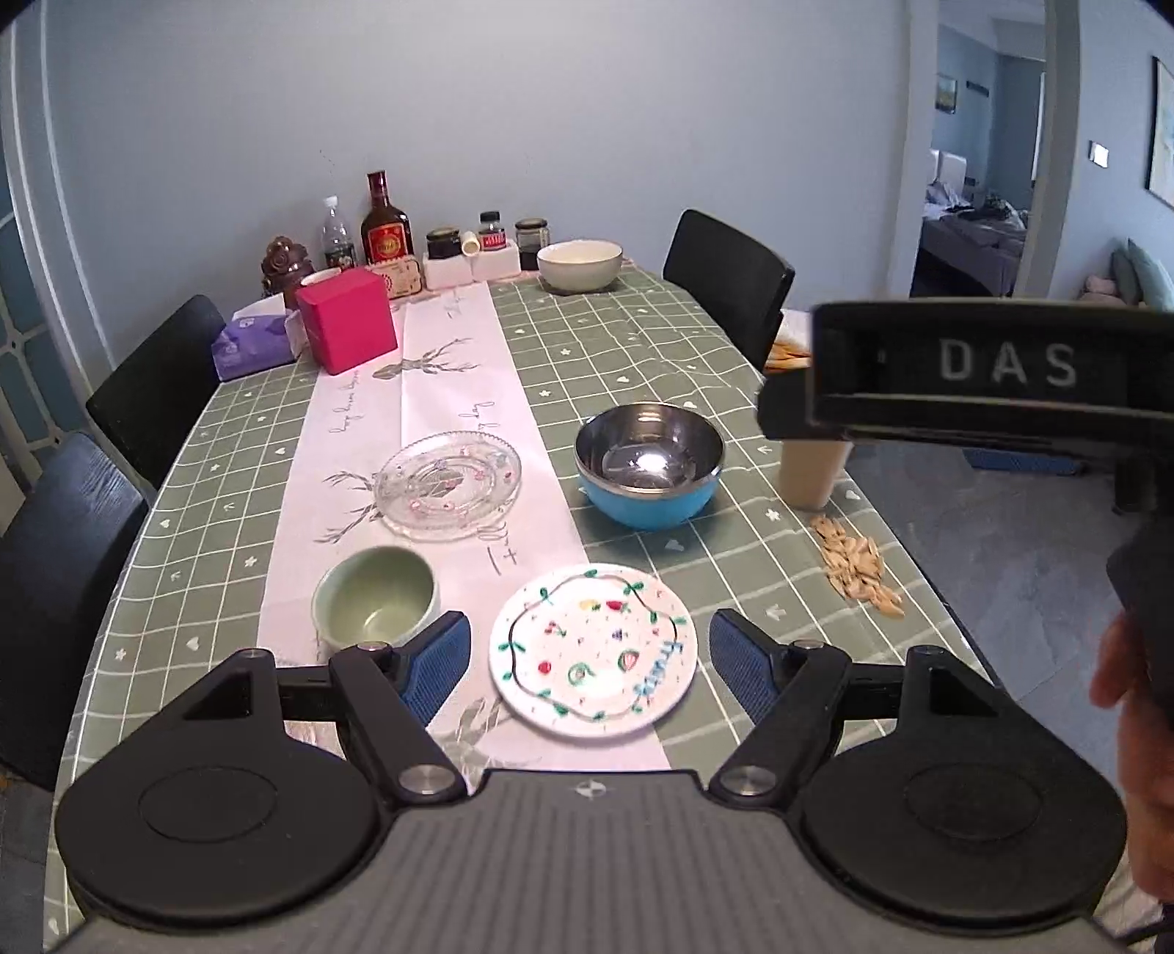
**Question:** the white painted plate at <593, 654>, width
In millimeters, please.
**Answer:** 145mm

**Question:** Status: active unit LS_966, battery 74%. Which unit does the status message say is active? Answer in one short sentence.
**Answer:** The active unit is LS_966.

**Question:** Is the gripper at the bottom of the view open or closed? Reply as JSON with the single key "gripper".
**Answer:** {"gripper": "open"}

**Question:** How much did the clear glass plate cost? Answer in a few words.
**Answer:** Can't tell from the photo.

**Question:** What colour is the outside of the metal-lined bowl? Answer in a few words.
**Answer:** Bright blue.

